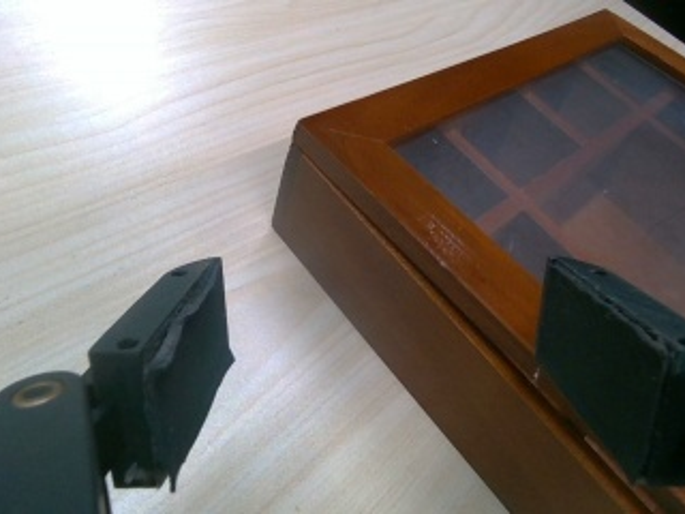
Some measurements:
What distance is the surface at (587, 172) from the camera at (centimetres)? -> 20.6 centimetres
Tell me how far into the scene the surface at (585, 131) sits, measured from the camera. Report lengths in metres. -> 0.220 metres
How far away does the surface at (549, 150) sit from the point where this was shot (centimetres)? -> 20.4 centimetres
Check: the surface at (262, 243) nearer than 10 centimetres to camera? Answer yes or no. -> no
